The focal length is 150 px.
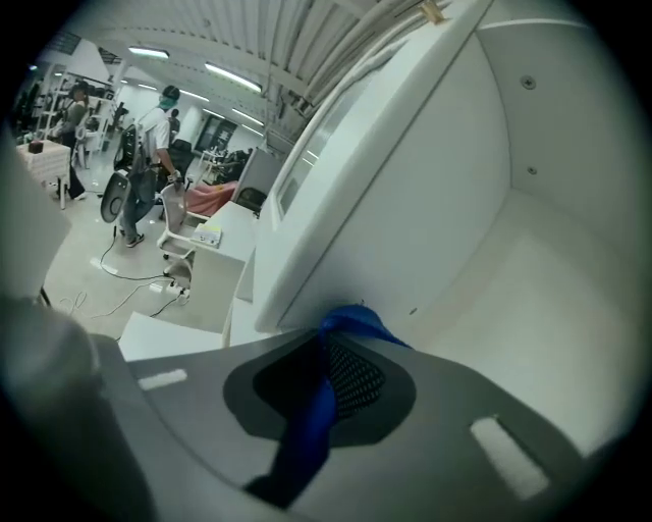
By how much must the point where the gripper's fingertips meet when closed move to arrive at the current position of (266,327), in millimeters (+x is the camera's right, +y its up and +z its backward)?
(-45, -9, -18)

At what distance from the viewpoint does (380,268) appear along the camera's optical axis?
122 mm

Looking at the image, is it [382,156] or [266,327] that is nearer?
[382,156]

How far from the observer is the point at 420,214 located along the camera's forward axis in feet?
0.354

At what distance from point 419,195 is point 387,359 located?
0.356 ft

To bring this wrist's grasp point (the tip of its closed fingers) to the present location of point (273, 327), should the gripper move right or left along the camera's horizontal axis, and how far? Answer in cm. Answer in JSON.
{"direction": "left", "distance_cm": 3.9}

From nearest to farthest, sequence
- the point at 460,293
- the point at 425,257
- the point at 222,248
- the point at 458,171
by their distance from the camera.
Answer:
the point at 458,171
the point at 425,257
the point at 460,293
the point at 222,248

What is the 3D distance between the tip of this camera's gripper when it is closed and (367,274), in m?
0.058

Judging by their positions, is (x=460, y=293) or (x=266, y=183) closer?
(x=460, y=293)

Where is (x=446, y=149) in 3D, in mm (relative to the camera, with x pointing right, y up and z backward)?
(95, 85, -87)

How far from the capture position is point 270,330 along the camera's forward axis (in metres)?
0.126

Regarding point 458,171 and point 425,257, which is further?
point 425,257

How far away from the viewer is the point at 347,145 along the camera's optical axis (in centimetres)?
8.3

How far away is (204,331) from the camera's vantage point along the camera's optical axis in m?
0.468

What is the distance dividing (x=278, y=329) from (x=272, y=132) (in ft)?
10.078

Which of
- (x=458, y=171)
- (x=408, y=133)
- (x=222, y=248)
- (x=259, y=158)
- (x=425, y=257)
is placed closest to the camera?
(x=408, y=133)

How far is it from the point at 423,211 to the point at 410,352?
0.101 meters

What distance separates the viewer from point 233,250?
3.463ft

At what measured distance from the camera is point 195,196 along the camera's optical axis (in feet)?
6.205

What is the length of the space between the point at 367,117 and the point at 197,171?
16.329 feet

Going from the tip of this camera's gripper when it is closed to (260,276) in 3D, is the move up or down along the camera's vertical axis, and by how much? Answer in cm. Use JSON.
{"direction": "up", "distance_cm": 3.4}

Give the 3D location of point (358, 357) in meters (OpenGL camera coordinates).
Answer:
(0.018, -0.054, -0.075)

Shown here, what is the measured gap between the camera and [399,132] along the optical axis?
0.072m

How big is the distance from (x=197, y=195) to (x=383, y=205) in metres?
2.887

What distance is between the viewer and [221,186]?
230.1cm

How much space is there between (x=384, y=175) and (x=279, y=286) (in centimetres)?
9.7

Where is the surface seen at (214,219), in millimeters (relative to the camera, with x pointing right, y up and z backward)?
(-1079, 371, -1293)
